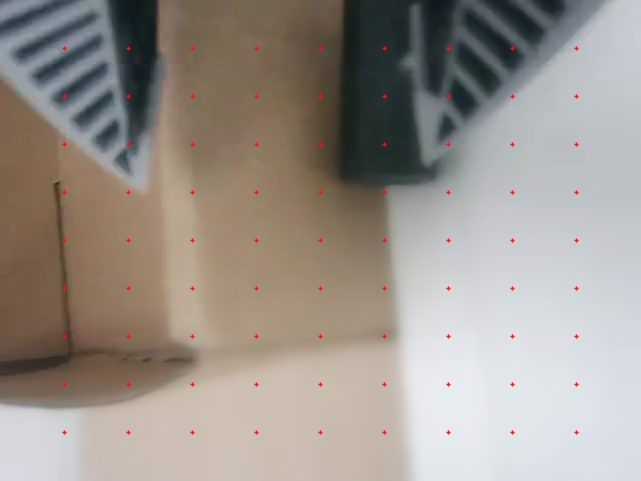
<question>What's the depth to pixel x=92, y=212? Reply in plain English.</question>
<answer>The range from the camera to pixel x=92, y=212 is 14.8 cm.</answer>
